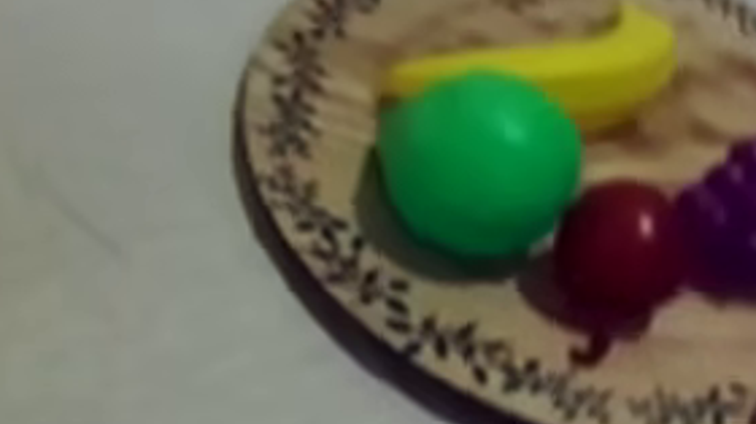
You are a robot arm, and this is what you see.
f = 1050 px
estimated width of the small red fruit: 4.5 centimeters.
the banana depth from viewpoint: 42.9 centimeters.
